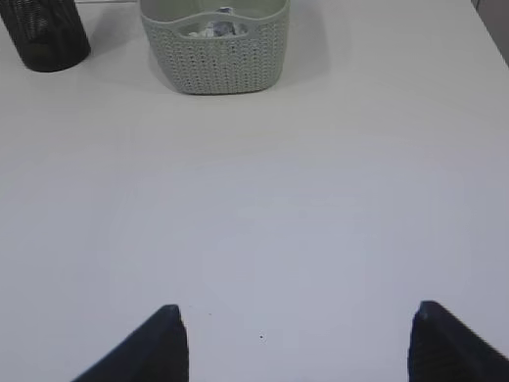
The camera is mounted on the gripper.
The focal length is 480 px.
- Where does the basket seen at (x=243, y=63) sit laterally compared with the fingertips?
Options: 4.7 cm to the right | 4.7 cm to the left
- 4.7 cm to the left
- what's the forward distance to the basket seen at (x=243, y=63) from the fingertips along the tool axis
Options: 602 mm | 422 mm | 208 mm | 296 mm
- 422 mm
